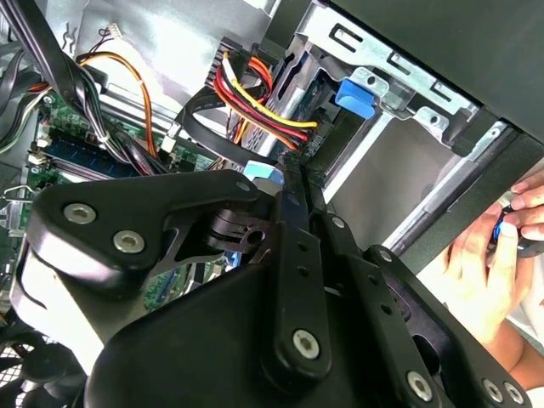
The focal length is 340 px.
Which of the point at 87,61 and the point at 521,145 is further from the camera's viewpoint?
the point at 87,61

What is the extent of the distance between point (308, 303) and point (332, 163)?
103 mm

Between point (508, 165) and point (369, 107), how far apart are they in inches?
2.69

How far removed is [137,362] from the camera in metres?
0.054

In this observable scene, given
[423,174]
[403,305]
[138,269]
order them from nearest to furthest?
[138,269] → [403,305] → [423,174]

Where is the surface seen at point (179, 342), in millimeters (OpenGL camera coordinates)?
(-16, -25, -60)

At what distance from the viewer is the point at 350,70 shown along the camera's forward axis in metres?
0.135

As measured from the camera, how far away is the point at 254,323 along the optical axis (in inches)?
2.80

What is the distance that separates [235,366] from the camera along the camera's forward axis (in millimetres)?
61

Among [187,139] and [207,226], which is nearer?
[207,226]

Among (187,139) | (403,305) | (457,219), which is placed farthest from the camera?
(187,139)

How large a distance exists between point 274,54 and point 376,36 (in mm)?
36

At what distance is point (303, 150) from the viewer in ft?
0.492

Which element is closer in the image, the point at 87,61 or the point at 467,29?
the point at 467,29

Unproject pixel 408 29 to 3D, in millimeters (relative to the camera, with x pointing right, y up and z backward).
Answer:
(47, 59, -114)

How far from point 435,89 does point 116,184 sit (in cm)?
11.9

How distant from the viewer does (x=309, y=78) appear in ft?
0.489

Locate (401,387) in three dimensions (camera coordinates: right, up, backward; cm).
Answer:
(2.4, -3.4, -6.2)

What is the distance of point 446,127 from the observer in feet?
0.490

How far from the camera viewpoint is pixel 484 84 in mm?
126

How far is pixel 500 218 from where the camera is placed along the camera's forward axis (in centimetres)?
36.0

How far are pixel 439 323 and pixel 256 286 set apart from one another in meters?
0.055

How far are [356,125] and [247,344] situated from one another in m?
0.117
